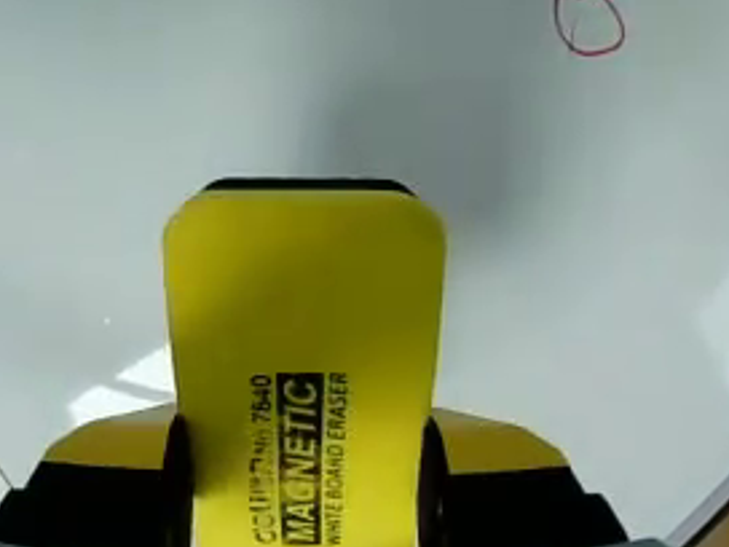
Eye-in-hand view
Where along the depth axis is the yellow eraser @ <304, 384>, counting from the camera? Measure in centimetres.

9.8 centimetres.

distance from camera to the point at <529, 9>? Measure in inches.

9.0 inches.

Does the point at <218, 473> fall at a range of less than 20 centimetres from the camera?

Yes.

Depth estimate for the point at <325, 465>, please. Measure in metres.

0.101 metres.

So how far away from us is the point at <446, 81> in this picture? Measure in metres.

0.225 metres.

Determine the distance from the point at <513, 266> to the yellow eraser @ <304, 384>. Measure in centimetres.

15.7 centimetres.

